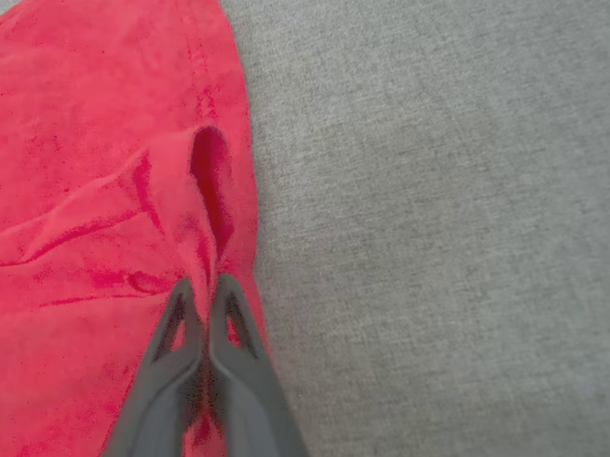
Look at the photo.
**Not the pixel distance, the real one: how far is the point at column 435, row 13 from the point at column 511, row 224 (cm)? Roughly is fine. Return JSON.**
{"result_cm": 9}

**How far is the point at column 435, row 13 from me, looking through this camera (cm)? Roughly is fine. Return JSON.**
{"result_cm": 19}

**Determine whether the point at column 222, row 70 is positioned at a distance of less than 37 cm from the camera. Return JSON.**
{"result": true}

